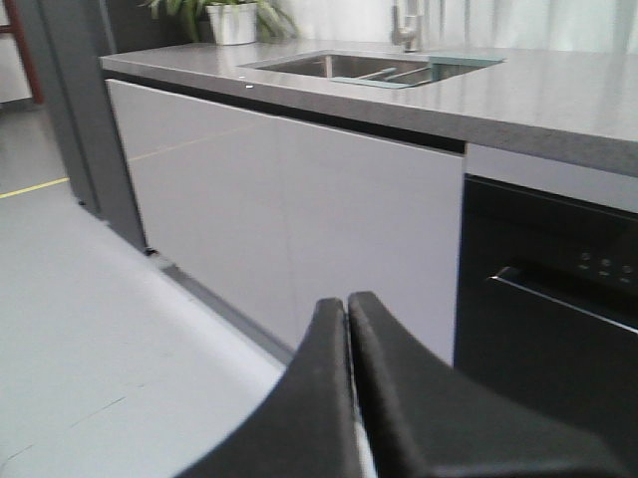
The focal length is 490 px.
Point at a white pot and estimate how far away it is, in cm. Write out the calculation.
Position in the image: (231, 22)
Opposite edges: (211, 25), (256, 24)
Apparent span = √((256 − 211)² + (25 − 24)²) = 45 px
Real span ≈ 15.4 cm
Distance = focal length × real span / apparent span = 490 × 15.4 / 45 = 167.7 cm
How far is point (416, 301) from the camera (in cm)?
91.8
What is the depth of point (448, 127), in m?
0.74
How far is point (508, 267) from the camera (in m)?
0.74
